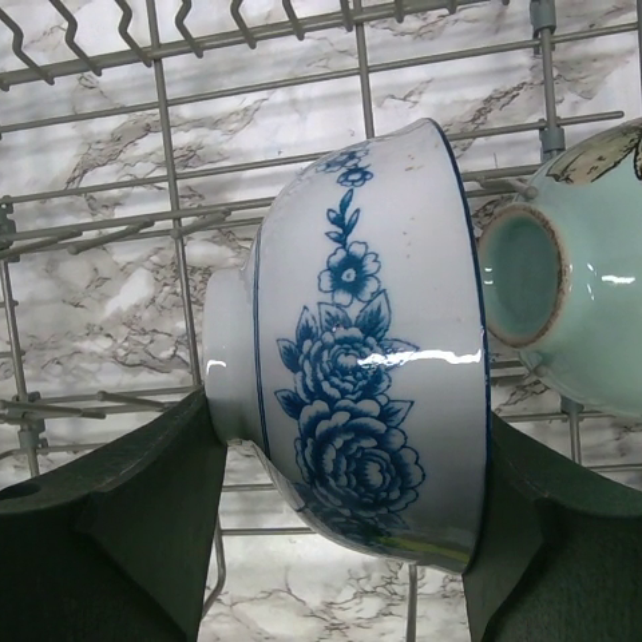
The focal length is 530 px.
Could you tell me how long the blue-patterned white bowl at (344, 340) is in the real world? 8.6 centimetres.
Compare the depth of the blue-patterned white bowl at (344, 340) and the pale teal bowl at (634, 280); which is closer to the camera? The blue-patterned white bowl is closer to the camera.
